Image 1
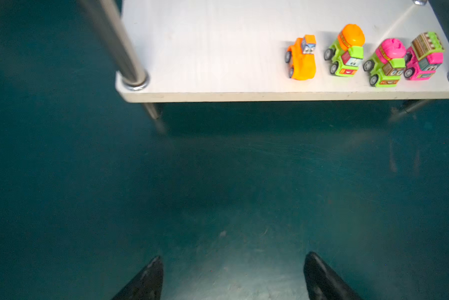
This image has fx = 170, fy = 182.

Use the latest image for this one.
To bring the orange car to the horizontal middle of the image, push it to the left.
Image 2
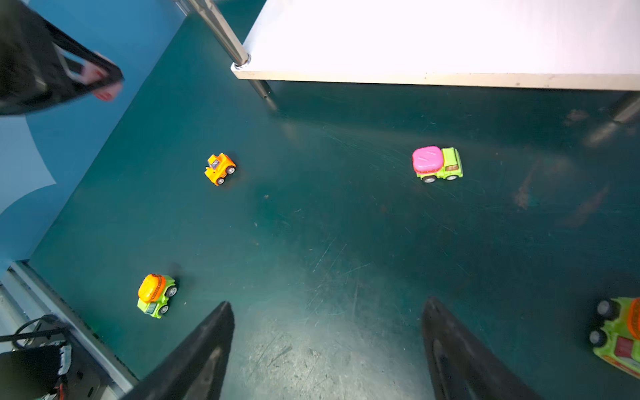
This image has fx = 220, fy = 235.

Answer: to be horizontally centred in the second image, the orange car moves right.
